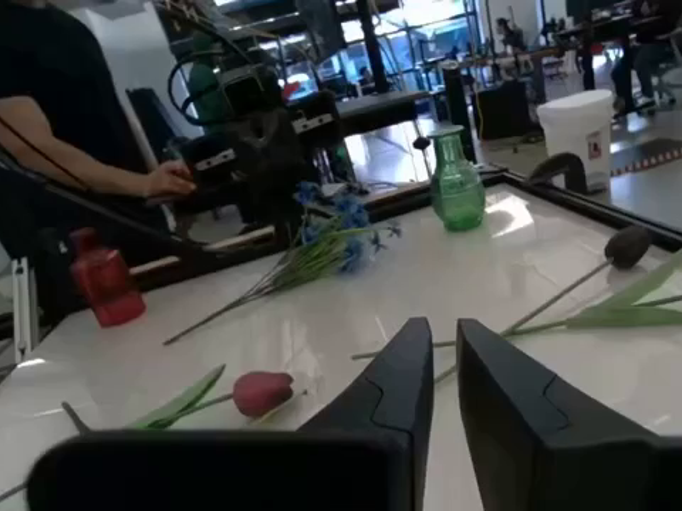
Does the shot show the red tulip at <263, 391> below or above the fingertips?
below
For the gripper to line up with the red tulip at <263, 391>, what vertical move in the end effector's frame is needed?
down 0.167 m
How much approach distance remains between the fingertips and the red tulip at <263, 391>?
0.198 m
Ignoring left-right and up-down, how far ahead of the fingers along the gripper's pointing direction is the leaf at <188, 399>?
0.232 m
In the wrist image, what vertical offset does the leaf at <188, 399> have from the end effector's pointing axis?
down 0.203 m
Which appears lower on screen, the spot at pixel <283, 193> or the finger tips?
the finger tips
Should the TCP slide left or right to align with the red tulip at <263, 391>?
left
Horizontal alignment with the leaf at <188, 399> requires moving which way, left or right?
left
